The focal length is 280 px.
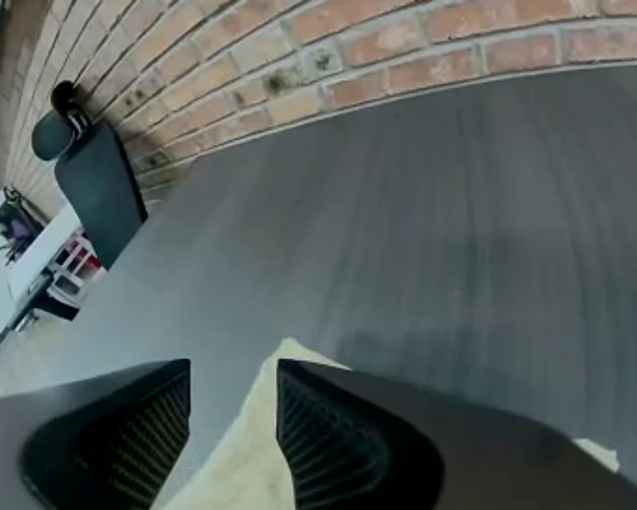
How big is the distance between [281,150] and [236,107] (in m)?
0.148

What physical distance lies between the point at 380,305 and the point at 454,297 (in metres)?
0.056

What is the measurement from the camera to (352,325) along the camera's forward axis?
0.751 ft

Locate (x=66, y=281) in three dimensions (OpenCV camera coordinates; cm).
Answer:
(-110.8, 15.2, 94.5)

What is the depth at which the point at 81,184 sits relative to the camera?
649 millimetres

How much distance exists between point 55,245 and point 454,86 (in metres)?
1.392

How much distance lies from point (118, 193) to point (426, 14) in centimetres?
75.1

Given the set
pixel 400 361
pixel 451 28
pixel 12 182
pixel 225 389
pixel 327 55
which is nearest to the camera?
pixel 400 361

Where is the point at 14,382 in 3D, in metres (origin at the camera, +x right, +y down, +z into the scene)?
(-2.620, 1.305, 1.529)

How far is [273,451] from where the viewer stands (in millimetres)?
186

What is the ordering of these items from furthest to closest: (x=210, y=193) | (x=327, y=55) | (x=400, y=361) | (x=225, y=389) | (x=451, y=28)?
(x=210, y=193) → (x=327, y=55) → (x=451, y=28) → (x=225, y=389) → (x=400, y=361)

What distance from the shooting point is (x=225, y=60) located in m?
0.411

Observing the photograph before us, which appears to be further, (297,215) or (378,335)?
(297,215)

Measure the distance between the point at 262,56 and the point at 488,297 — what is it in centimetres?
45.4

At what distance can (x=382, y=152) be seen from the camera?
34.9cm

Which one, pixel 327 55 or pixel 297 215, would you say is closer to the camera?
pixel 297 215

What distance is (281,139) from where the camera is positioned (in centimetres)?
48.5

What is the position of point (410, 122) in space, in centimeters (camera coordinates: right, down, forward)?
(12.9, -17.2, 36.2)

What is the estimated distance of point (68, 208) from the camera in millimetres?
1158

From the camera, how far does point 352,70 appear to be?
15.33 inches

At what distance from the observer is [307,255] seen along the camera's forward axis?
0.961 ft

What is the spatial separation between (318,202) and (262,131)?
11.34 inches

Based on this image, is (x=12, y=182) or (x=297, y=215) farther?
(x=12, y=182)
